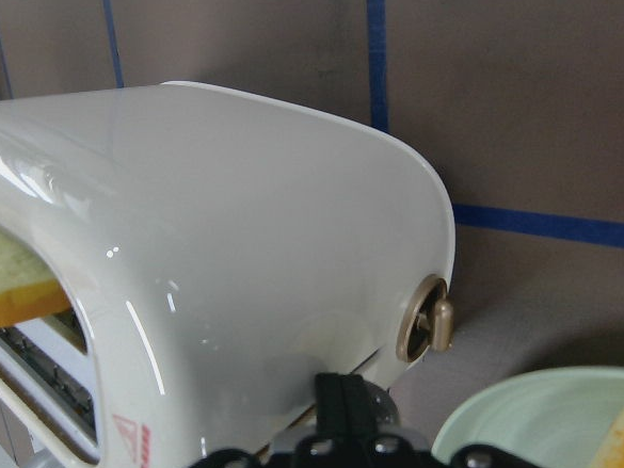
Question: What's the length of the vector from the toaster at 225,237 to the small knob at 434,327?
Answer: roughly 10.5 cm

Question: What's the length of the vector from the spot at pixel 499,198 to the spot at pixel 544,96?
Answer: roughly 4.7 cm

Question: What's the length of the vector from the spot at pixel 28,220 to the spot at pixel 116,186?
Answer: roughly 2.7 cm

